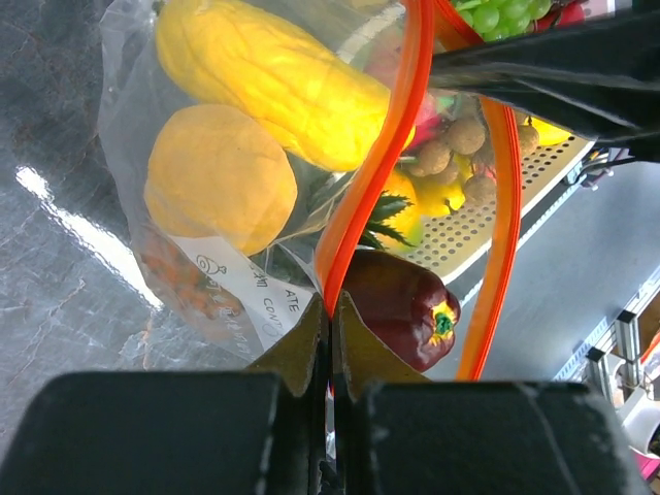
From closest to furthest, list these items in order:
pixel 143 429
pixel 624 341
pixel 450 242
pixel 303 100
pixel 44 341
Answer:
pixel 143 429, pixel 303 100, pixel 44 341, pixel 450 242, pixel 624 341

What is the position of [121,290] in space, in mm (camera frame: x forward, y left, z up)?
(323, 173, -33)

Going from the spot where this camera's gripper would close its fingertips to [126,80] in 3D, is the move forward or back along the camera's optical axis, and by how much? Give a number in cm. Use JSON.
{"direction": "forward", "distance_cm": 12.7}

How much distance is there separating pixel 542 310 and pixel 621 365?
40.2 centimetres

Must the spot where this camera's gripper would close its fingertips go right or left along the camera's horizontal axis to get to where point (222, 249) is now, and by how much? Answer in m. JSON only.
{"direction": "left", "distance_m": 0.042}

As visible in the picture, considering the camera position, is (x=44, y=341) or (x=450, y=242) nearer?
(x=44, y=341)

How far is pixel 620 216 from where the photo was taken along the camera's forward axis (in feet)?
2.367

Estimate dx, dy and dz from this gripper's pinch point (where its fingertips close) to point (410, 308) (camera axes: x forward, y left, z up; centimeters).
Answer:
(3.2, -3.5, -0.8)

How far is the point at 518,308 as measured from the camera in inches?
24.87

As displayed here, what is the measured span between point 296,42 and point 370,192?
82 mm

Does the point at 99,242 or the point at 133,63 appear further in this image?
the point at 99,242

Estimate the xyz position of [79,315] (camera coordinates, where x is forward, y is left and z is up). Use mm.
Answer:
(312, 200, -51)

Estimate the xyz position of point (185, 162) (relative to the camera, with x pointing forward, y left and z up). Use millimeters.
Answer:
(151, 56, 33)

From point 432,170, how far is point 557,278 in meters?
0.456

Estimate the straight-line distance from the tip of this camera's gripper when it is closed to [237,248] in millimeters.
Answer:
41

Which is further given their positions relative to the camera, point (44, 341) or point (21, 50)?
point (44, 341)

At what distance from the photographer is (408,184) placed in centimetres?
36.0

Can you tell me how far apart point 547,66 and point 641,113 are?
0.041 m

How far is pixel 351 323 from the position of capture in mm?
112

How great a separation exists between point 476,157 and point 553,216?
342 millimetres

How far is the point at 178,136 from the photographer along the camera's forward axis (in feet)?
0.499

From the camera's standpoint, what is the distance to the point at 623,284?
2.651 ft

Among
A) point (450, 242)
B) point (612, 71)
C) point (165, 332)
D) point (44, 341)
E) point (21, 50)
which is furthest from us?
point (450, 242)

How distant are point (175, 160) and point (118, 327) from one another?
0.775 feet

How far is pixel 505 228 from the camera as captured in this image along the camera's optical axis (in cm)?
17.6

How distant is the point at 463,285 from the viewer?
538 mm

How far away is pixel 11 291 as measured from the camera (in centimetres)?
28.5
